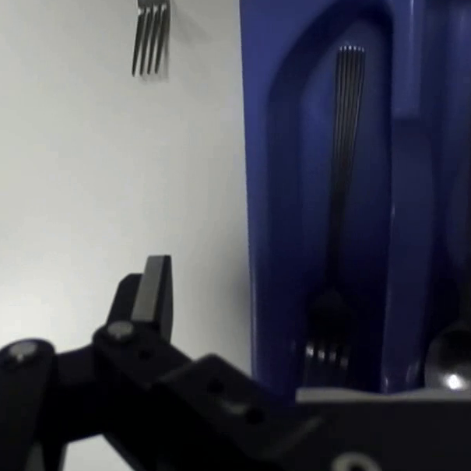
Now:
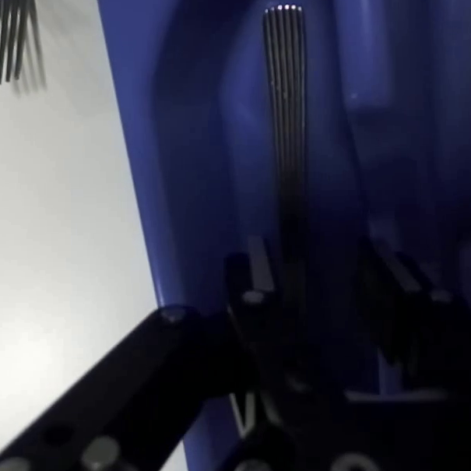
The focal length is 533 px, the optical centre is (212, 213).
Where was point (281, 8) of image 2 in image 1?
[351, 49]
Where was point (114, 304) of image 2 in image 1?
[194, 241]
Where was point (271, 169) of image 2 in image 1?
[328, 153]
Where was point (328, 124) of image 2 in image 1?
[371, 126]
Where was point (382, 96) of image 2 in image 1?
[413, 112]
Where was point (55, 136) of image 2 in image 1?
[169, 115]
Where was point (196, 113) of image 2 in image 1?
[287, 110]
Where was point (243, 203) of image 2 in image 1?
[305, 174]
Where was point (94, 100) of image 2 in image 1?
[204, 93]
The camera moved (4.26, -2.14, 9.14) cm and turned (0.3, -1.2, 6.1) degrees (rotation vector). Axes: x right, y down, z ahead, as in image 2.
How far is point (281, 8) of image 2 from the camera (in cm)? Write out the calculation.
Match in image 1: (351, 49)
Lens distortion: small
With the camera's turn undone = (351, 49) rotated by (-0.3, 1.2, -6.1) degrees = (345, 37)
Shift in x = 345 − 281 = 64 px
Pixels from centre = 345 − 212 = 133 px
Depth = (focal length × move right − pixels from centre × move ahead) / shift = (533 × 4.26 − 133 × 9.14) / 64 = (2270.58 − 1215.62) / 64 = 1054.96 / 64 = 16.5 cm
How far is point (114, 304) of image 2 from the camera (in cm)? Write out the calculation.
Match in image 1: (194, 241)
Lens distortion: small
With the camera's turn undone = (194, 241) rotated by (-0.3, 1.2, -6.1) degrees = (208, 245)
Shift in x = 208 − 114 = 94 px
Pixels from centre = 208 − 212 = -4 px
Depth = (focal length × move right − pixels from centre × move ahead) / shift = (533 × 4.26 − (-4) × 9.14) / 94 = (2270.58 − (-36.56)) / 94 = 2307.14 / 94 = 24.5 cm
